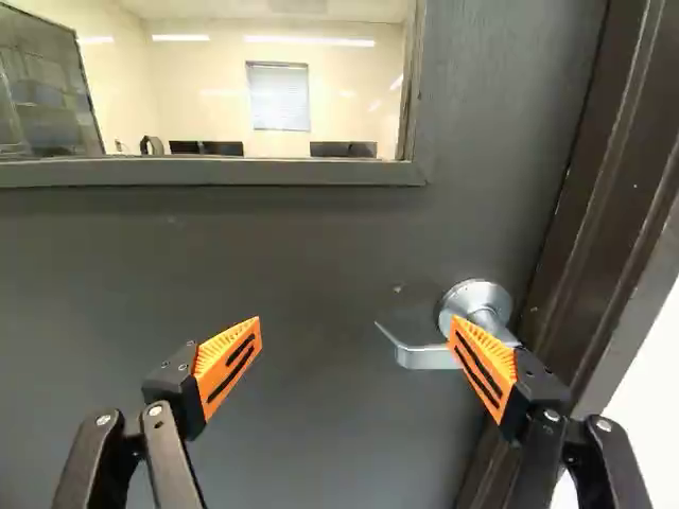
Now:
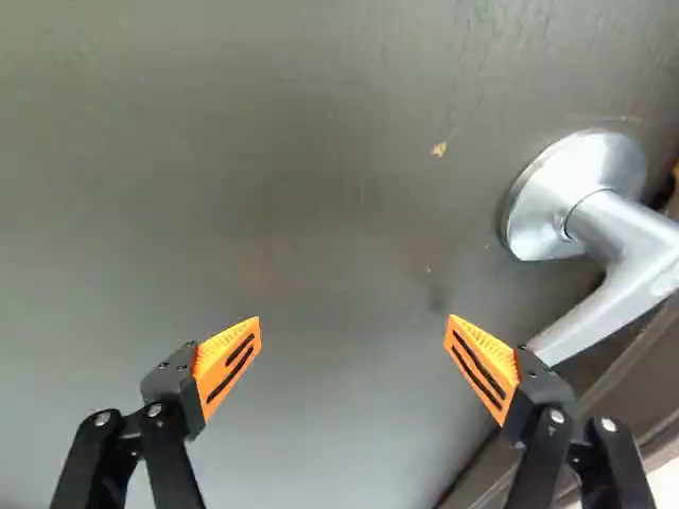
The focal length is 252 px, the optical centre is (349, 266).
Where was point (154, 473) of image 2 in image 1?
on the gripper
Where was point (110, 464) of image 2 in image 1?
on the gripper
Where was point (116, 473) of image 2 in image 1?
on the gripper
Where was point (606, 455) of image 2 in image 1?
on the gripper
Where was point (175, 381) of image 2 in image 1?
on the gripper
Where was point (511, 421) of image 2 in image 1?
on the gripper
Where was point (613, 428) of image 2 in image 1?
on the gripper
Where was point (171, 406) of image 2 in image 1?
on the gripper
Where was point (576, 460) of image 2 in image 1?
on the gripper
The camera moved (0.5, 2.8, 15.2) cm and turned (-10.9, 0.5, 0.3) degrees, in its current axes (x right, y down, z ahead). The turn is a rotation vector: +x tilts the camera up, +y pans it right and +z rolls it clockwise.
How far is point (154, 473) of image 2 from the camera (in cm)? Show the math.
Match in image 1: it moves with the camera, so can't triangulate
Depth ≈ 8.0 cm
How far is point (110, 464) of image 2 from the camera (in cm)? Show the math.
Match in image 1: it moves with the camera, so can't triangulate
Depth ≈ 9.2 cm
